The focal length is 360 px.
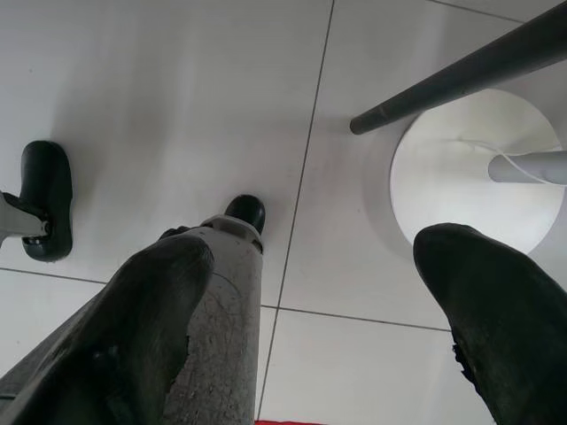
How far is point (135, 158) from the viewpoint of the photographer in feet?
1.972

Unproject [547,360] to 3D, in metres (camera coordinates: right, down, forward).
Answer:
(0.043, 0.025, 0.059)

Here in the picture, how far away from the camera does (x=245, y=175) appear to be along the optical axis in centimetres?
61.9

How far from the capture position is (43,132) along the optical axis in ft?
1.925

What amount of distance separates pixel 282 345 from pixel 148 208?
341mm

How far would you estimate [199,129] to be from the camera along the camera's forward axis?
60.2 centimetres

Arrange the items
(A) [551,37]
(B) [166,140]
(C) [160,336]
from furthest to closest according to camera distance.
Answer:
(B) [166,140] → (A) [551,37] → (C) [160,336]

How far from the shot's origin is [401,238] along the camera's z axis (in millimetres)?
653

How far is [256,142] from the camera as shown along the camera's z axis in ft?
2.011

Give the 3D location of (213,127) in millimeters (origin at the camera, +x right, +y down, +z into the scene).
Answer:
(-117, -135, 604)

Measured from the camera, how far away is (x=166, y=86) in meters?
0.593

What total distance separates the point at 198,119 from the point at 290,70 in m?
0.177

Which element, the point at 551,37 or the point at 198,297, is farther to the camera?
the point at 551,37

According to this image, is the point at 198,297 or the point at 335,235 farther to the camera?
the point at 335,235

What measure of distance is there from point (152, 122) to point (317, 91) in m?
0.281

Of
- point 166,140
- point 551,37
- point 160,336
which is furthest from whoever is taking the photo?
point 166,140

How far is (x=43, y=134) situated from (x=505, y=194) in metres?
0.774

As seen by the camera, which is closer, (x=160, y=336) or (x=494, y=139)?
(x=160, y=336)

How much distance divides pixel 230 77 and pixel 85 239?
36.6 centimetres

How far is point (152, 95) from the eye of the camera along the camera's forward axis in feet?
1.944

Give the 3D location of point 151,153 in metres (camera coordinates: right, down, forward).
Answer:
(-0.220, -0.090, 0.602)

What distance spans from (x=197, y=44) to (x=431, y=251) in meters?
0.600

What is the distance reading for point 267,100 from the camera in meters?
0.609
